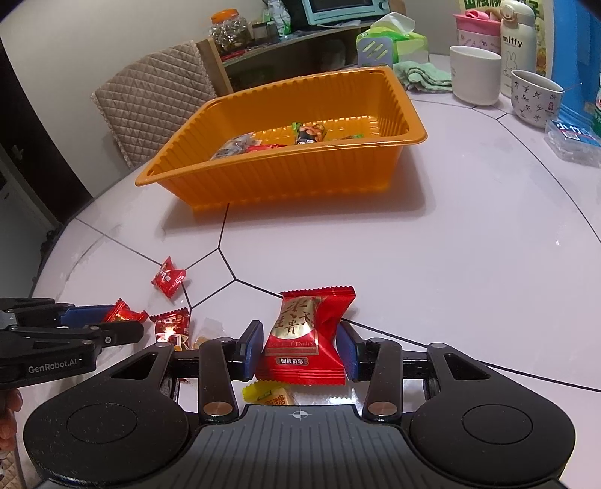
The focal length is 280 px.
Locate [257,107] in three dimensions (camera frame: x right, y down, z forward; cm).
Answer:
(-6.0, -21.9, 36.1)

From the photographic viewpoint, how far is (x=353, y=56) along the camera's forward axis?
38.14 inches

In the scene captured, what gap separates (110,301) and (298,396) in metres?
0.225

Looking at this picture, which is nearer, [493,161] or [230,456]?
[230,456]

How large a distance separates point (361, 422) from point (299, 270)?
16.6cm

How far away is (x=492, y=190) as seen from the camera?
21.7cm

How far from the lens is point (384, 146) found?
183 millimetres

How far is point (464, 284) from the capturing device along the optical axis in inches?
6.81

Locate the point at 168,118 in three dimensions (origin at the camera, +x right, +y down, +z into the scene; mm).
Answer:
(-496, -535, 889)

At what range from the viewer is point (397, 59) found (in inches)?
16.60

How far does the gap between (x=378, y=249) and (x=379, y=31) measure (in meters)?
0.526

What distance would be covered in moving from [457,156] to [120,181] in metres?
0.549

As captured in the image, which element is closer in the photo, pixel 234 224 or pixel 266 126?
pixel 234 224

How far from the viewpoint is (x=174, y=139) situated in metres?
0.298

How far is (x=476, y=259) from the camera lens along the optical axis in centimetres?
18.2

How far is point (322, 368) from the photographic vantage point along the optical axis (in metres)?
0.120

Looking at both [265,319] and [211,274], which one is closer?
[265,319]
